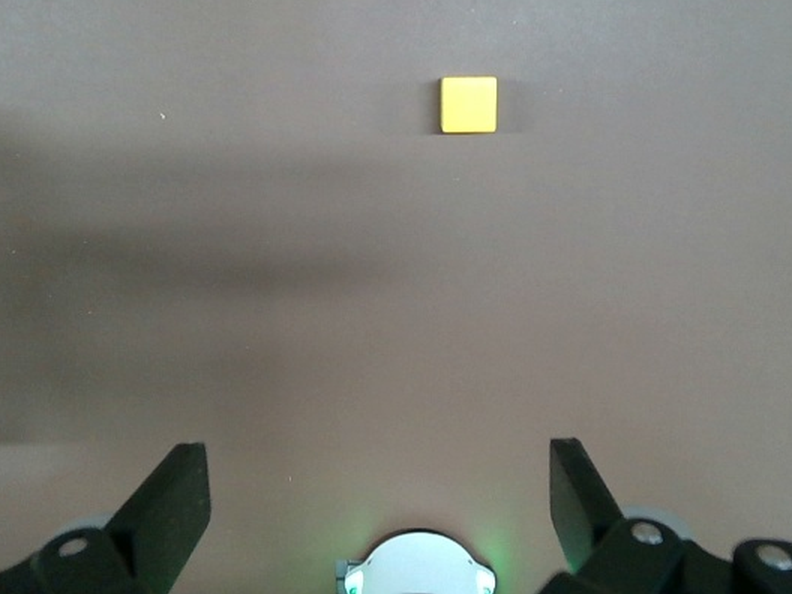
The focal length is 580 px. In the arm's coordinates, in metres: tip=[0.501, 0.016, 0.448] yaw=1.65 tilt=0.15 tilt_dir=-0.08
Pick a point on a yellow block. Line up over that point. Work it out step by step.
Yellow block: at (468, 96)
Spot straight below the gripper: (413, 181)
Offset right in the image ≈ 0.054 m
Offset up in the image ≈ 0.087 m
Image right, in the arm's axes = (cos(yaw), sin(yaw)) = (cos(1.65), sin(1.65)) = (-0.079, 0.997)
Image up, in the arm's axes = (-sin(yaw), cos(yaw)) = (-0.997, -0.079)
Move = offset right × image right + offset up × image up = 0.054 × (-0.079, 0.997) + 0.087 × (-0.997, -0.079) = (-0.091, 0.047) m
Goal = tip + move = (0.501, 0.016) + (-0.091, 0.047) = (0.410, 0.063) m
Distance to move = √((-0.091)² + 0.047²) = 0.102 m
Lined up before moving (within 0.02 m)? 0.102 ≥ 0.02, so no
